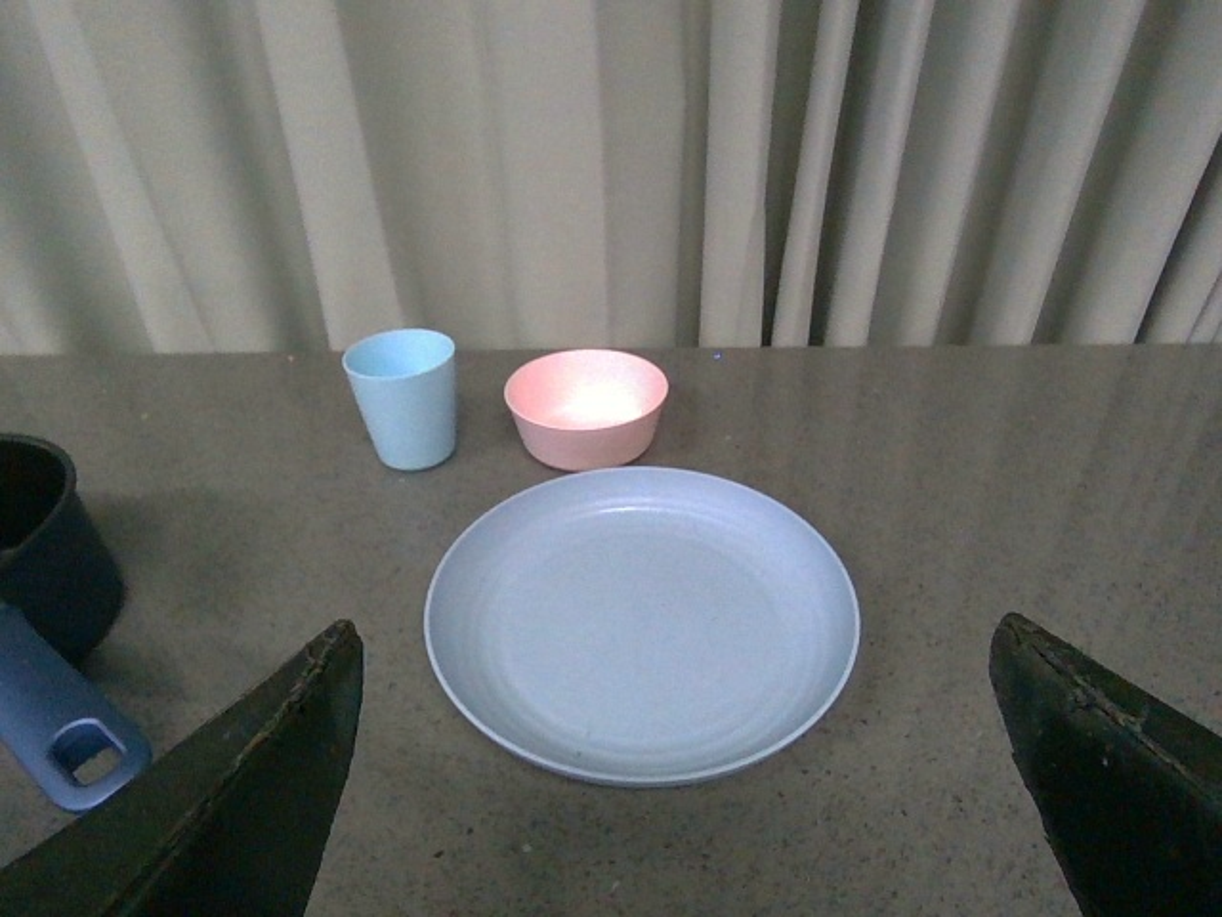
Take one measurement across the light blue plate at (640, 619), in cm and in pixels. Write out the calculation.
Real size ≈ 21.5 cm
Opposite edges: (424, 626), (860, 626)
Size in pixels = 860 − 424 = 436 px
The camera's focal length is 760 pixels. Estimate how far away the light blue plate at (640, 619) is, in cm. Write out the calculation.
Depth = focal length × real size ÷ size in pixels = 760 × 21.5 ÷ 436 = 37.5 cm
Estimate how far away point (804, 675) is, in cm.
37.1
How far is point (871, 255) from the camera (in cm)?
64.5
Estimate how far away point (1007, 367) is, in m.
0.67
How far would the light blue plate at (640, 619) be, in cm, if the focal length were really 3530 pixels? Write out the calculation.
Depth = focal length × real size ÷ size in pixels = 3530 × 21.5 ÷ 436 = 174.1 cm
